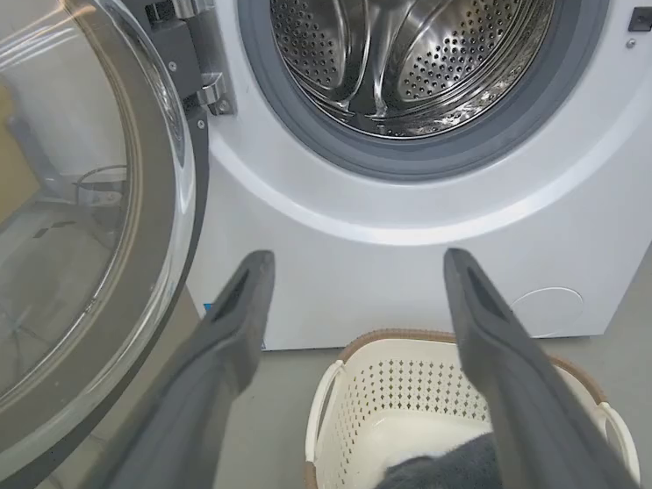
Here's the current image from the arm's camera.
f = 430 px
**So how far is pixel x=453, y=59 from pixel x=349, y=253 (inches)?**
16.1 in

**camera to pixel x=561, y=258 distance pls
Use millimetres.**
525 mm

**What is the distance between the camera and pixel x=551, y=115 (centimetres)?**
42.7 cm

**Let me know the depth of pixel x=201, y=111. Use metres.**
0.400 m

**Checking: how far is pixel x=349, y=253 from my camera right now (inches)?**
21.2 in

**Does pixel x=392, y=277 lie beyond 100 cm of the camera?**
no

